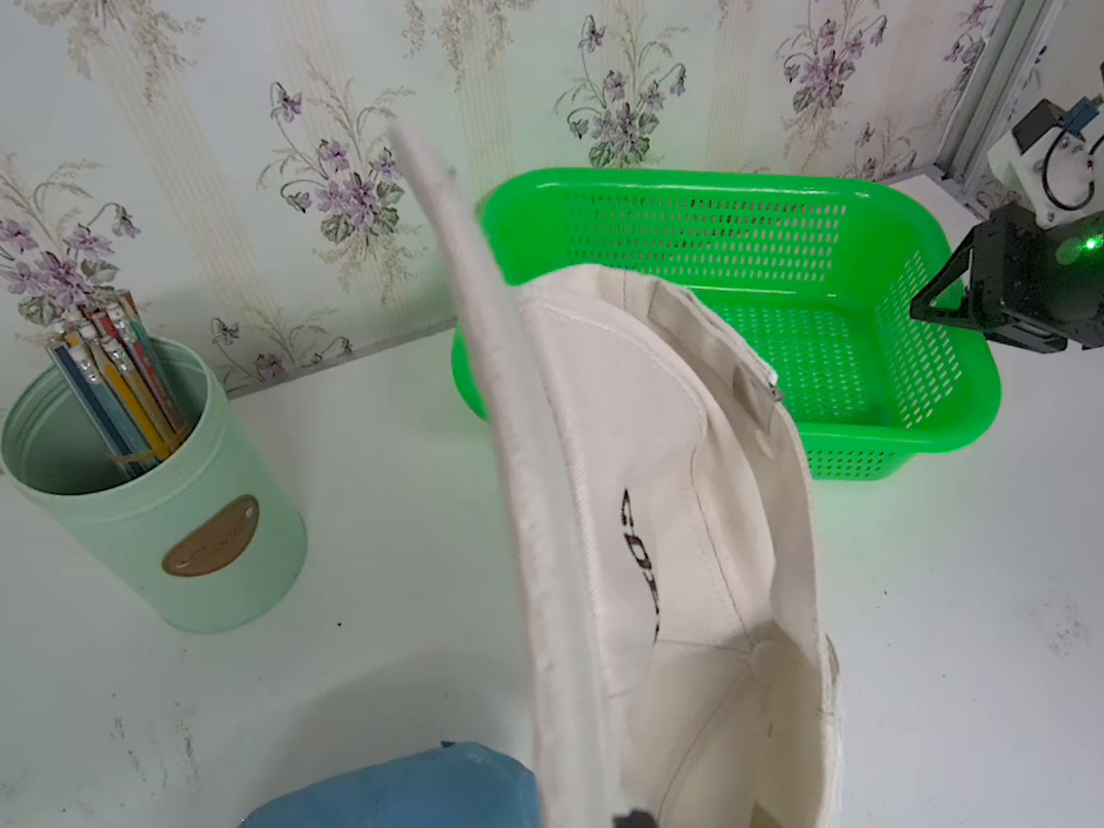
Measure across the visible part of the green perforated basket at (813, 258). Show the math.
Physical span ≈ 35.9 cm
Edge pixels: (600, 170), (993, 420)
Span in pixels = √((993 - 600)² + (420 - 170)²) = 466 px
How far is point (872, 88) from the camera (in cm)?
70.6
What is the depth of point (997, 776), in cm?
42.4
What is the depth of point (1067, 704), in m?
0.45
